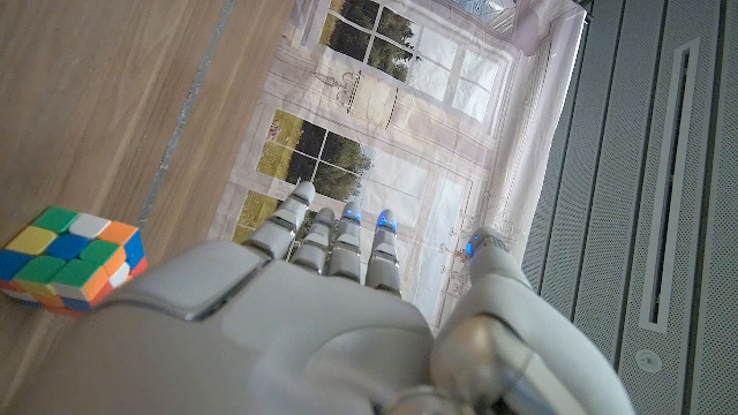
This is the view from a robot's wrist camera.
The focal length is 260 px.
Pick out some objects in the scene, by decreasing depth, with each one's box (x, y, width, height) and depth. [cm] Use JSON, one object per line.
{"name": "gray perforated metal panel", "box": [522, 27, 66, 265], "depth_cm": 156.3}
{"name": "gray perforated metal panel", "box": [541, 0, 82, 319], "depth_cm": 138.7}
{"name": "gray perforated metal panel", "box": [574, 0, 90, 362], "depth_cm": 122.6}
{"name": "printed plastic sheet", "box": [209, 0, 377, 329], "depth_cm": 71.9}

